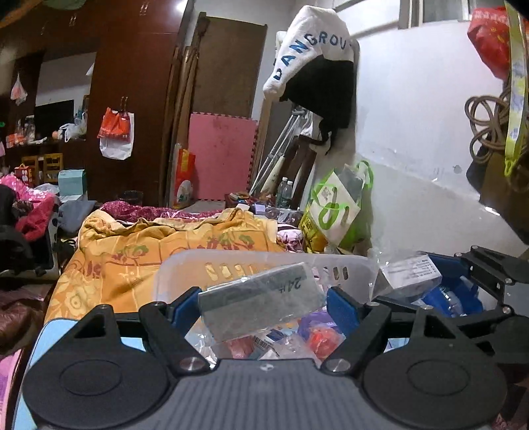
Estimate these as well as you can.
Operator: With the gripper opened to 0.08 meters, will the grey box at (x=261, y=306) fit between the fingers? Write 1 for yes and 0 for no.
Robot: 1
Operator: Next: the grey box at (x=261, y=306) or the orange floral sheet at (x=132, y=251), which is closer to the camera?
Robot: The grey box
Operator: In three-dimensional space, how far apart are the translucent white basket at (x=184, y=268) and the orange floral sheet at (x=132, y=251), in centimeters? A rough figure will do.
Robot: 71 centimeters
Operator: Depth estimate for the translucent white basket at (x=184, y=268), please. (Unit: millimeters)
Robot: 240 millimeters
